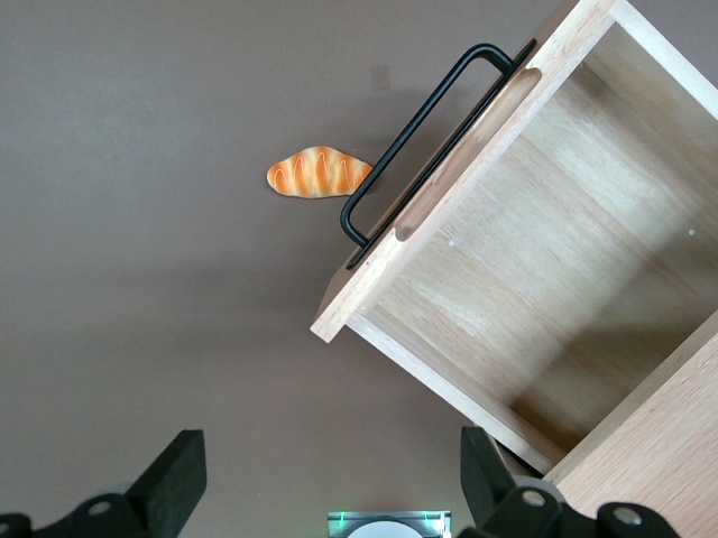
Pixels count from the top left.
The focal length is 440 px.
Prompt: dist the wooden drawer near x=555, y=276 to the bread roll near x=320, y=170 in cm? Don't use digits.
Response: thirty centimetres

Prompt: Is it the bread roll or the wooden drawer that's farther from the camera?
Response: the bread roll

